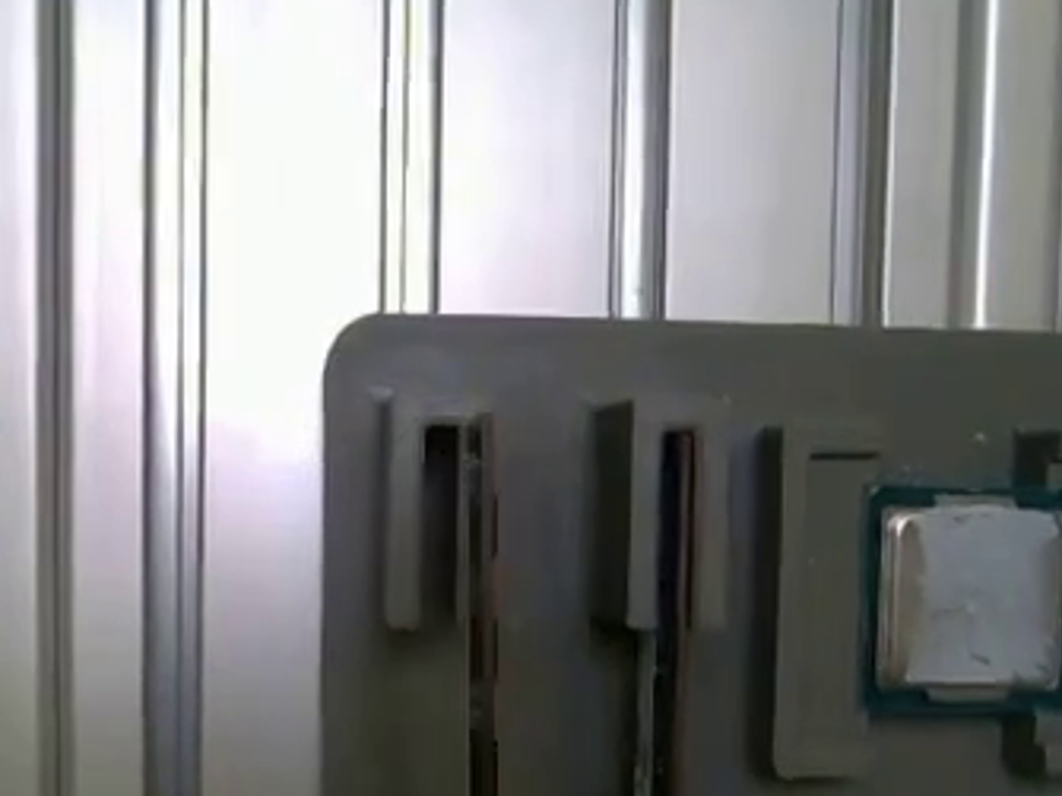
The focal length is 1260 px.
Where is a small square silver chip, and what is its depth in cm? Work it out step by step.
Location: (974, 566)
Opposite edges: (970, 699), (975, 496)
Size in the image = √((975 − 970)² + (699 − 496)²) = 203 px
Physical size ≈ 3.3 cm
Depth = focal length × physical size / size in the image = 1260 × 3.3 / 203 = 20.5 cm
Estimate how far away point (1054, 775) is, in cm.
21.4
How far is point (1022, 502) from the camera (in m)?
0.202
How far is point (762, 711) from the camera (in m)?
0.209
